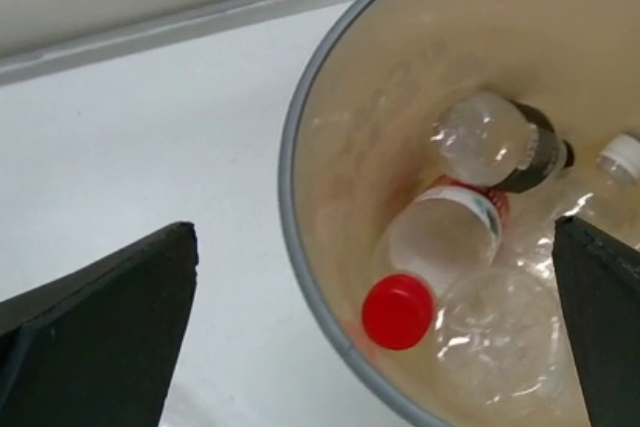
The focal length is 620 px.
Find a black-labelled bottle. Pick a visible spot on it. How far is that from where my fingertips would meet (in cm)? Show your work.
Where the fingertips would meet: at (374, 233), depth ≈ 14.9 cm
Black-labelled bottle: at (494, 142), depth ≈ 37.1 cm
Ahead = object depth − fingertip depth = 37.1 − 14.9 = 22.2 cm
Right of the fingertips ≈ 6.5 cm
Down from the fingertips ≈ -2.6 cm
Total distance = √(ahead² + right² + down²) = √(22.2² + 6.5² + (-2.6)²) = 23.3 cm
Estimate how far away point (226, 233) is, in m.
0.522
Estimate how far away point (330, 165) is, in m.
0.303
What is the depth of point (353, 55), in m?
0.295
